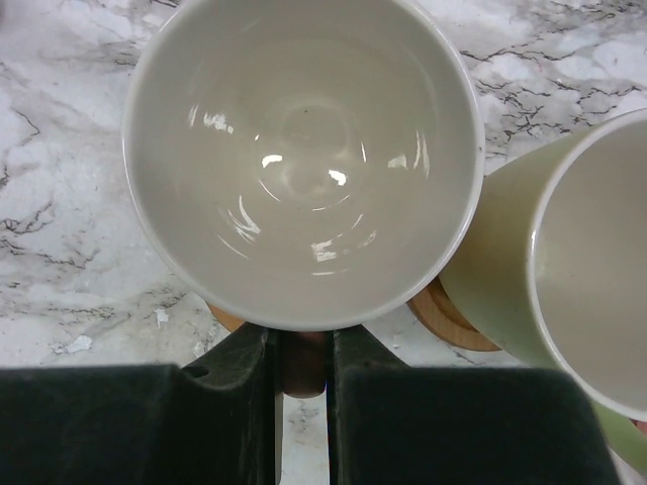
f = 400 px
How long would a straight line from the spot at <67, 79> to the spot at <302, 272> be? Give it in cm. 16.7 centimeters
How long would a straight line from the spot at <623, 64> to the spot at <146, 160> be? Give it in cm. 24.9 centimeters
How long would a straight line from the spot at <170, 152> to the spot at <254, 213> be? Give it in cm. 3.1 centimeters
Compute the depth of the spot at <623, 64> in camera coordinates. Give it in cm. 21.4 centimeters
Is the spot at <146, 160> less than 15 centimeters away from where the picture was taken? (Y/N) Y
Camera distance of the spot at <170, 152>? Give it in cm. 10.8 centimeters
